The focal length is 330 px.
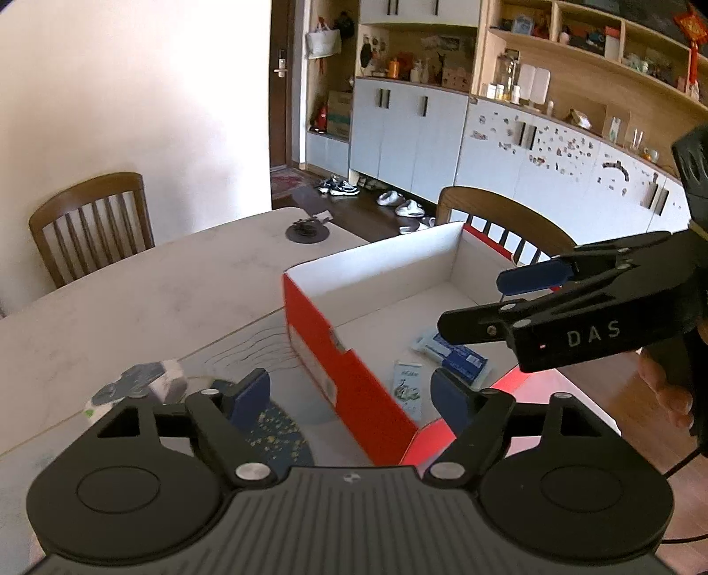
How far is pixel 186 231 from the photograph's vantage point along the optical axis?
3.922 ft

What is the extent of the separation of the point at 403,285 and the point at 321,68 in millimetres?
2849

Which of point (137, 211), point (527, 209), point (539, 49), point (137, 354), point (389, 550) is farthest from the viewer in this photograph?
point (539, 49)

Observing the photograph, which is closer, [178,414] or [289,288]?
[178,414]

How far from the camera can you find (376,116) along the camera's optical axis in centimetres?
215.4

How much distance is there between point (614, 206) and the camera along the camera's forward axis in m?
1.25

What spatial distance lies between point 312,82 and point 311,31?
0.51 m

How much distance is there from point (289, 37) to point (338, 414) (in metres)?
3.15

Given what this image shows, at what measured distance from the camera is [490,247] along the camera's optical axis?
412 millimetres

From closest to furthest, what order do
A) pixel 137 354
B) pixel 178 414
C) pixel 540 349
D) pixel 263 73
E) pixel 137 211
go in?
1. pixel 178 414
2. pixel 540 349
3. pixel 137 354
4. pixel 137 211
5. pixel 263 73

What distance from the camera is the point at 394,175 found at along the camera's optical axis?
230.1 cm

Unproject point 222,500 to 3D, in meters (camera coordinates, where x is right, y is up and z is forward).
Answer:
(-0.024, -0.038, 0.050)

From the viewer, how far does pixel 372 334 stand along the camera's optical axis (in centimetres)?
41.1

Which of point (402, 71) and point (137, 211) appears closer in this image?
point (137, 211)

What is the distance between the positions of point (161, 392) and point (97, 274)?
375 millimetres

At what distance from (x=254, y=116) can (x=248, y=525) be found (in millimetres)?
1364

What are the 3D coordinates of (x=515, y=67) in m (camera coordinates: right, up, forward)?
(1.014, 1.405, 1.492)

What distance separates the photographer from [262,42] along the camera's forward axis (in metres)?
0.94

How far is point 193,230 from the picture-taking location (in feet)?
4.00

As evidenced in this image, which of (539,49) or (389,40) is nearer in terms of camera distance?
(539,49)

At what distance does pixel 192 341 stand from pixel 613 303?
0.42 m

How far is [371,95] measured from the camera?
2.10 meters

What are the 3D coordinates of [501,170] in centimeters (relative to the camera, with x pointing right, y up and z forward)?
(86.8, 72.7, 167.4)
